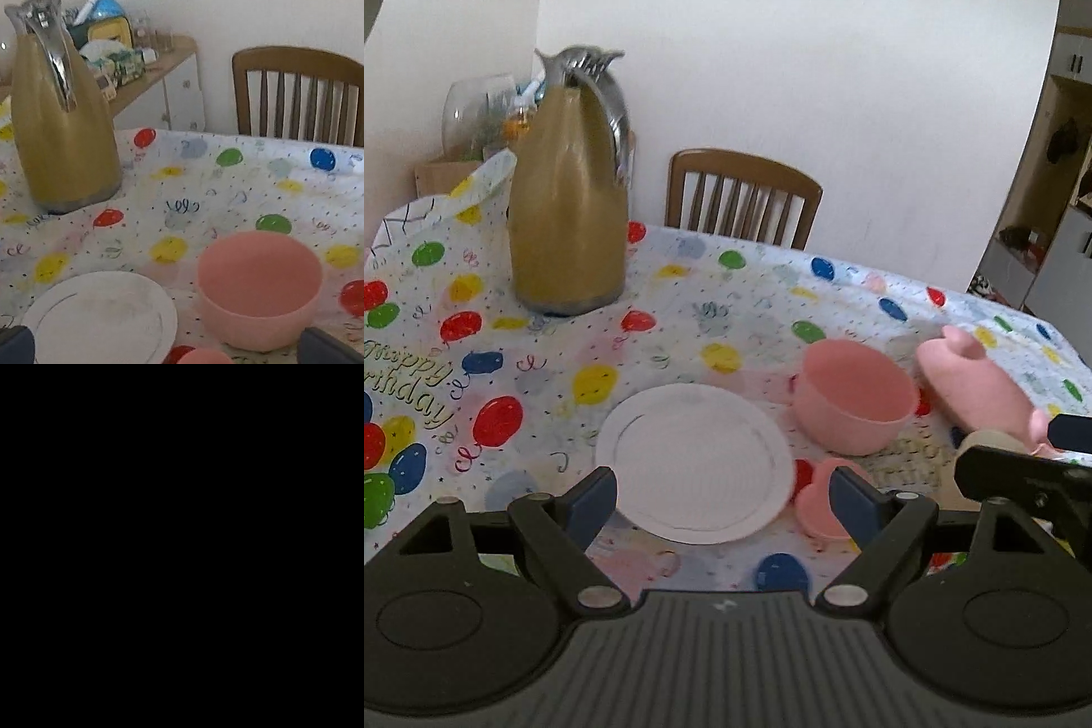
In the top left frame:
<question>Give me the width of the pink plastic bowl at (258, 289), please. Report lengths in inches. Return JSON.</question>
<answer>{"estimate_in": 4.1}</answer>
